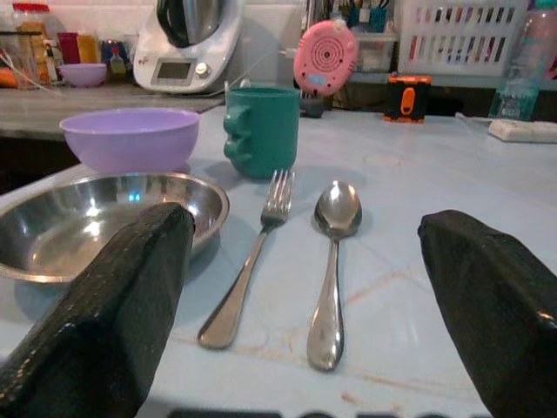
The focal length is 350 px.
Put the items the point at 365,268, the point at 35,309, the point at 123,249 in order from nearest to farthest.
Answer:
the point at 123,249 → the point at 35,309 → the point at 365,268

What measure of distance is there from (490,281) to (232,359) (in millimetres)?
140

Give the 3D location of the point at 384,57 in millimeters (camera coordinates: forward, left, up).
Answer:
(782, -234, 324)

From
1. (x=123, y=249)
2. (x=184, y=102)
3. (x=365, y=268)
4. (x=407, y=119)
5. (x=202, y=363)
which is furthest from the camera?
(x=184, y=102)

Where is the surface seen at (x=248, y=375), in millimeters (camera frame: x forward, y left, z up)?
(169, 14, -82)

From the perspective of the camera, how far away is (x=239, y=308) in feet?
0.679

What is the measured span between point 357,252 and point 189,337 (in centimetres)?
13.7

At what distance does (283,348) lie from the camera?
0.605 ft

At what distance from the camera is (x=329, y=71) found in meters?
0.758

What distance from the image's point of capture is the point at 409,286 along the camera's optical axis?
0.232 m

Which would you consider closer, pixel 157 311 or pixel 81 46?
pixel 157 311

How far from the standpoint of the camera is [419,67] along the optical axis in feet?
2.480

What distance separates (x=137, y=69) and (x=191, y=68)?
0.159m

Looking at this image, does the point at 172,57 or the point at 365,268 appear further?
the point at 172,57

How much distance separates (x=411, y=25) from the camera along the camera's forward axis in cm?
72.3

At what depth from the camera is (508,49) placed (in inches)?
27.96

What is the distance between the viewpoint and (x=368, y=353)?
183 mm

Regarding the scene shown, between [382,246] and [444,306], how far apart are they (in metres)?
0.193

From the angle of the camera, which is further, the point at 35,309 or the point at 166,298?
the point at 35,309

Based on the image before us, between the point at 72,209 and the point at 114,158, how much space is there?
0.069m

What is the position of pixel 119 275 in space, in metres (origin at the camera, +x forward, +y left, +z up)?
(0.063, 0.028, -0.013)

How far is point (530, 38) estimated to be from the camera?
1.986 feet

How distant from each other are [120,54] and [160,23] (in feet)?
1.169
